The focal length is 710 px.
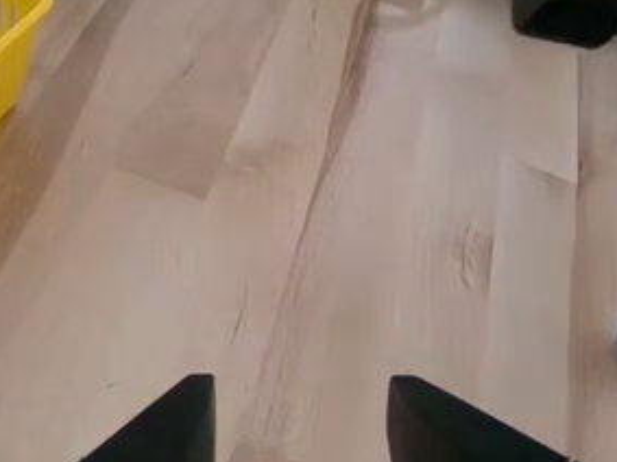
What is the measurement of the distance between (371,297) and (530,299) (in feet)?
0.268

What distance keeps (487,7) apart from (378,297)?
256 millimetres

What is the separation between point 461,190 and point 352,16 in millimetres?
134

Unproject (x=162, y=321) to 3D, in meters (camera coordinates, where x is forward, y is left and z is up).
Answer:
(0.277, 0.059, -0.036)

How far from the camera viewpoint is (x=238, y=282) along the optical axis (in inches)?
11.78

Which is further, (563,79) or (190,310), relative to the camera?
(563,79)

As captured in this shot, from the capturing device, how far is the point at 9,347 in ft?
0.824

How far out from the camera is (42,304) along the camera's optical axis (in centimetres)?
26.5

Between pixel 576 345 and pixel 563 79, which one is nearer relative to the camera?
pixel 576 345

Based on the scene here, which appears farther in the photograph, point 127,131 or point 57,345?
point 127,131

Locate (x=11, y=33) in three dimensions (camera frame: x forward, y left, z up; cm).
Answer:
(26.6, 11.3, 7.5)

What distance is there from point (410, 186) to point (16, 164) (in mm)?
189

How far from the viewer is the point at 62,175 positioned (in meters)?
0.305

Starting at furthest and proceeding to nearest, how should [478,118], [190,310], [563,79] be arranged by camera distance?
1. [563,79]
2. [478,118]
3. [190,310]

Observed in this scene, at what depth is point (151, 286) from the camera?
285 millimetres

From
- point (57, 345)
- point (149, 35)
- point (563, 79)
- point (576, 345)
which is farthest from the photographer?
point (563, 79)

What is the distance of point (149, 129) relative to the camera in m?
0.335

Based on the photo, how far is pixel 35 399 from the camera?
24.2 centimetres

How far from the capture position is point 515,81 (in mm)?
444

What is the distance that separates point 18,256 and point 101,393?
68mm

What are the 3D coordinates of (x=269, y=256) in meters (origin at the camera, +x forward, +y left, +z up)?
(0.312, 0.018, -0.011)

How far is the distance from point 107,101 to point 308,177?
0.103 meters

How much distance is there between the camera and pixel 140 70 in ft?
1.172
